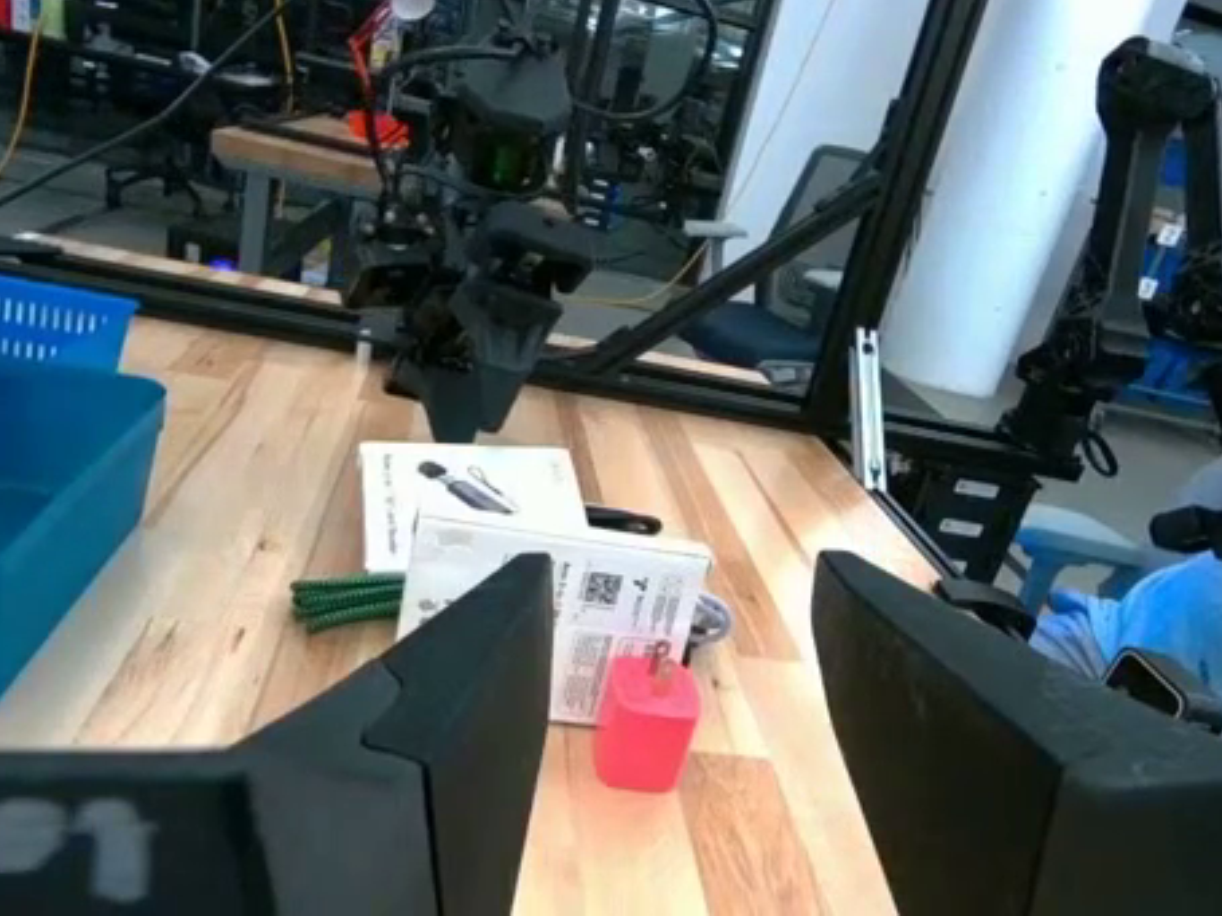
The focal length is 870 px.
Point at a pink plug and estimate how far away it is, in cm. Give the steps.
Pixel: (651, 705)
Endpoints: (632, 788), (665, 646)
Apparent size = √((665 − 632)² + (788 − 646)²) = 146 px
Real size ≈ 5.4 cm
Distance = focal length × real size / apparent size = 870 × 5.4 / 146 = 32.2 cm
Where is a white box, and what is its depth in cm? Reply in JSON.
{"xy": [627, 578], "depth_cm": 33.1}
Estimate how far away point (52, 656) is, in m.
0.332
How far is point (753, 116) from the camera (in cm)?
451.2
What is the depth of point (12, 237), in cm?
74.5
